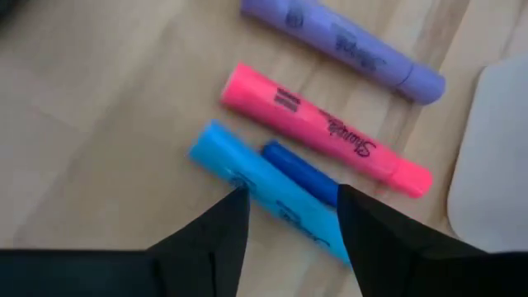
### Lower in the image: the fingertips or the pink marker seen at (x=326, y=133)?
The fingertips are lower in the image.

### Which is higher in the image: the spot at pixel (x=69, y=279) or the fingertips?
In the image, the fingertips appear higher than the spot at pixel (x=69, y=279).

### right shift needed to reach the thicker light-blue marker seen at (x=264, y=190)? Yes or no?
No

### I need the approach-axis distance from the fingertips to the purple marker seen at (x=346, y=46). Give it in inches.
The purple marker seen at (x=346, y=46) is 1.5 in ahead.

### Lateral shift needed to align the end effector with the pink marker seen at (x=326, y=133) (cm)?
That's 1.6 cm right.

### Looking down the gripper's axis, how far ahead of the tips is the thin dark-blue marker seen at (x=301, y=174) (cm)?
Something like 1.0 cm.

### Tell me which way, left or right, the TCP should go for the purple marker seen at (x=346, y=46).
right

